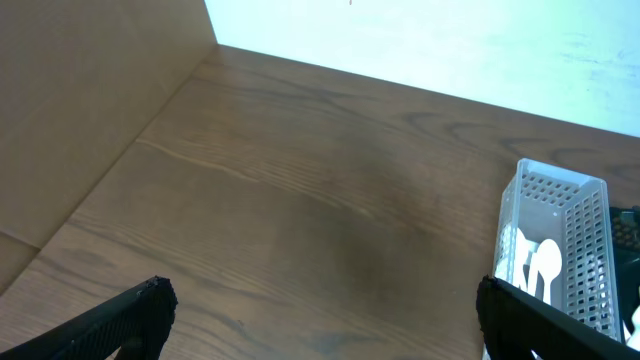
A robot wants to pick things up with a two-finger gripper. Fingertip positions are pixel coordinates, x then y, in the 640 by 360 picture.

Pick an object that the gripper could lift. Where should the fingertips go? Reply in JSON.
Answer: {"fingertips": [[489, 199], [527, 216]]}

